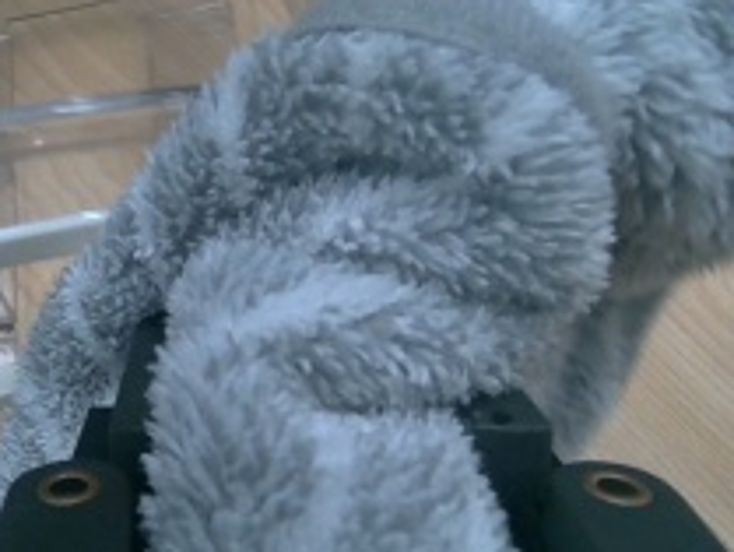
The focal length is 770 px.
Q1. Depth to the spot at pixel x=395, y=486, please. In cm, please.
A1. 6.9 cm

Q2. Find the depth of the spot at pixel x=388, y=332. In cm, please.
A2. 7.7 cm

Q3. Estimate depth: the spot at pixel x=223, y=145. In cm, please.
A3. 8.6 cm

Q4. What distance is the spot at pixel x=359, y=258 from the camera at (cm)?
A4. 8.1 cm

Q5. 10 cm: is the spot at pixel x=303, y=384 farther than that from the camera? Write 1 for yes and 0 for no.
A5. 0

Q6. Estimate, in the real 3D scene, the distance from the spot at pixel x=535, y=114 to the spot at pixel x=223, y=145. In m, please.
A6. 0.033 m

